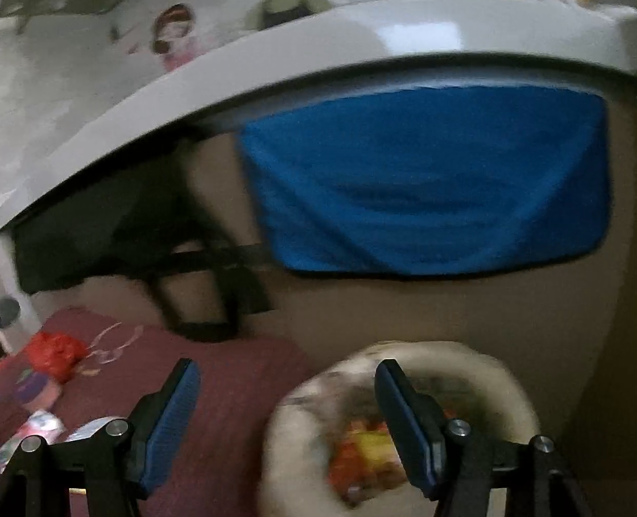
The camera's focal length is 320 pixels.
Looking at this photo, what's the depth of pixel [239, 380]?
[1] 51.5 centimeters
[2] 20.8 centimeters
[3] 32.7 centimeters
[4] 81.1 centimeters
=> 3
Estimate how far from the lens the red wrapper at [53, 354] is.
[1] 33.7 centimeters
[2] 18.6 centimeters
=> 1
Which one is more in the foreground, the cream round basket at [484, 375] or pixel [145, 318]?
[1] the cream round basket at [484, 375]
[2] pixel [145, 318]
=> 1
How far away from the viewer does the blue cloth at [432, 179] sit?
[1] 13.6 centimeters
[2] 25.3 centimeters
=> 2
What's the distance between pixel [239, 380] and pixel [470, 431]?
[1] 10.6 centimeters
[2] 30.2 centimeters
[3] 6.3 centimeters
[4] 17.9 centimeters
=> 2
